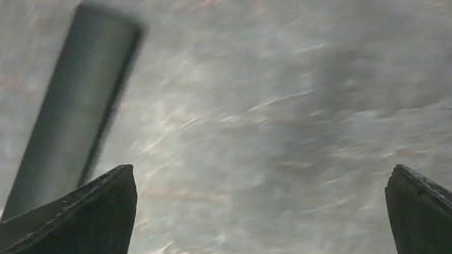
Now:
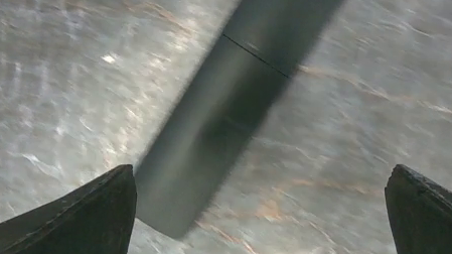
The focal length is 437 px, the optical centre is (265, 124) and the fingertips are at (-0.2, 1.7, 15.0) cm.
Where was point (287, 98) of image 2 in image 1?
[113, 131]
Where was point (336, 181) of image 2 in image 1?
[165, 190]
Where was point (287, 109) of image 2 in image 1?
[115, 139]
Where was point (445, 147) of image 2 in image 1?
[241, 149]
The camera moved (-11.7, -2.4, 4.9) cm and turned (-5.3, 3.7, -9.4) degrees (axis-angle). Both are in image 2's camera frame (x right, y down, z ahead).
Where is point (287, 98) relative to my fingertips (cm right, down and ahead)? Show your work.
Same point in image 1: (113, 131)
Lens distortion: small
Without the rotation = (113, 131) rotated by (5.3, -3.7, 9.4) degrees = (84, 62)
Shift in x = 84 − 287 = -203 px
Pixels from centre = 84 − 265 = -181 px
Depth = (focal length × move right − pixels from centre × move ahead) ÷ shift = (437 × (-11.7) − (-181) × 4.9) ÷ (-203) = (-5112.9 − (-886.9)) ÷ (-203) = -4226 ÷ (-203) = 20.8 cm
Right of the camera = (x − centre x) × depth ÷ focal length = (287 − 265) × 20.8 ÷ 437 = 1.0 cm
Down from the camera = (y − centre y) × depth ÷ focal length = (98 − 124) × 20.8 ÷ 437 = -1.2 cm
From the fingertips = (right, down, depth) − fingertips = (1.0, -1.2, 20.8) − (-0.2, 1.7, 15.0) = (1.2, -2.9, 5.8) cm
Would the fingertips close on that exact spot? no
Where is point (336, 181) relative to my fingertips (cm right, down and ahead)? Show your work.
Same point in image 1: (165, 190)
Lens distortion: small
Without the rotation = (165, 190) rotated by (5.3, -3.7, 9.4) degrees = (130, 130)
Shift in x = 130 − 336 = -206 px
Pixels from centre = 130 − 265 = -135 px
Depth = (focal length × move right − pixels from centre × move ahead) ÷ shift = (437 × (-11.7) − (-135) × 4.9) ÷ (-206) = (-5112.9 − (-661.5)) ÷ (-206) = -4451.4 ÷ (-206) = 21.6 cm
Right of the camera = (x − centre x) × depth ÷ focal length = (336 − 265) × 21.6 ÷ 437 = 3.5 cm
Down from the camera = (y − centre y) × depth ÷ focal length = (181 − 124) × 21.6 ÷ 437 = 2.8 cm
From the fingertips = (right, down, depth) − fingertips = (3.5, 2.8, 21.6) − (-0.2, 1.7, 15.0) = (3.7, 1.1, 6.6) cm
Would the fingertips close on that exact spot? no
